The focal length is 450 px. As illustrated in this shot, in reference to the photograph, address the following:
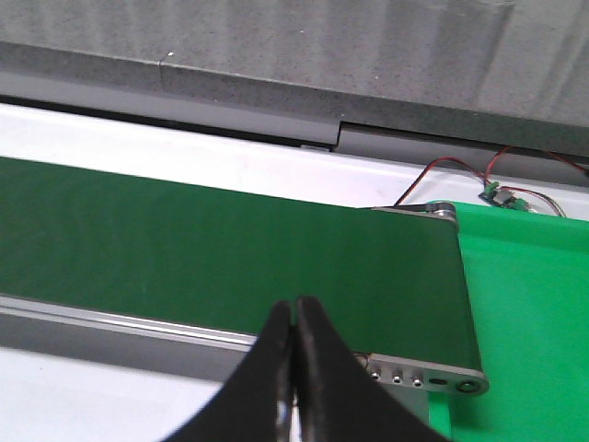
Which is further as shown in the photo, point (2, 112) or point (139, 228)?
point (2, 112)

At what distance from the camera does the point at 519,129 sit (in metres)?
0.505

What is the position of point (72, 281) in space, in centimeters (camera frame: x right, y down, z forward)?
(-16.4, 5.1, 33.0)

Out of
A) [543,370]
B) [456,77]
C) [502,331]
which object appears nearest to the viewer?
[543,370]

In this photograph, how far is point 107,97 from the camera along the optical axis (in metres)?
0.595

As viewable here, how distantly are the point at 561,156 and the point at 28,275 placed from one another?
22.01 inches

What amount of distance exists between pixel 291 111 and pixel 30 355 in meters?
0.363

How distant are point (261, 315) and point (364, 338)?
2.87 inches

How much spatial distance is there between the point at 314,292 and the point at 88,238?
18.5cm

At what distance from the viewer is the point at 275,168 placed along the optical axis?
0.559 m

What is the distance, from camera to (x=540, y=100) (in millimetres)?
526

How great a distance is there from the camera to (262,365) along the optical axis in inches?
3.21

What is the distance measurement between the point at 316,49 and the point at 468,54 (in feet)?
0.685

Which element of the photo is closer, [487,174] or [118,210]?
[118,210]

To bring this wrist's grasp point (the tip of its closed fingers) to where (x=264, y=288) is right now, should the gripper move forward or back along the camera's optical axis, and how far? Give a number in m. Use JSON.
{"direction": "forward", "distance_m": 0.218}

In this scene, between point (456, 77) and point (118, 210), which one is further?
point (456, 77)

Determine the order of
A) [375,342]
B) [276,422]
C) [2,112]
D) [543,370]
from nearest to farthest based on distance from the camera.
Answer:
[276,422] < [375,342] < [543,370] < [2,112]

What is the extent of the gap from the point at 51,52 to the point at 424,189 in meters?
0.478

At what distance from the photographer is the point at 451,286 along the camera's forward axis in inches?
13.54

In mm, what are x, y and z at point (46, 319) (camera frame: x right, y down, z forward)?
(-177, 76, 320)

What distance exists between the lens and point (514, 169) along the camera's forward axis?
1.823 ft

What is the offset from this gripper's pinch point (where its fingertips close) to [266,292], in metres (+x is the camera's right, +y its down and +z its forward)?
(-0.024, 0.028, 0.216)

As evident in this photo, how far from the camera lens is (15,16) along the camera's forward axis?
24.73 inches

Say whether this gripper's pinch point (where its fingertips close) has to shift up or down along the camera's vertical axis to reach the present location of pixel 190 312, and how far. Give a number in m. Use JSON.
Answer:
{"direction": "down", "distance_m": 0.039}

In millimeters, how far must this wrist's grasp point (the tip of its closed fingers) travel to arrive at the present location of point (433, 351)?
213

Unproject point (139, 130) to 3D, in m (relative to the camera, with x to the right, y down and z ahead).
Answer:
(-0.210, -0.107, 0.598)

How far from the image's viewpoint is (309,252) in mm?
365
